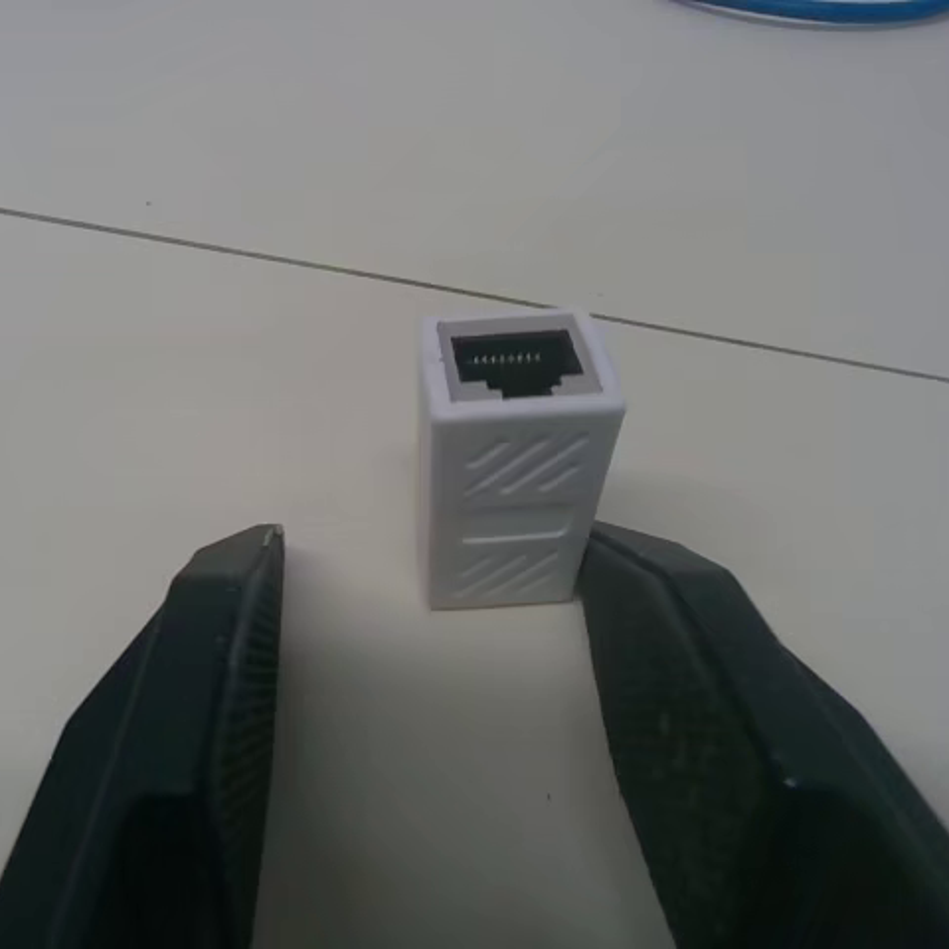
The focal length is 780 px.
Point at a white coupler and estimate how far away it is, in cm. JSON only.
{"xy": [517, 457], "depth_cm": 8.3}
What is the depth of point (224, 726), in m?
0.062
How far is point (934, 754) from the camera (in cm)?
8.8
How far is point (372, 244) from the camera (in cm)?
15.1
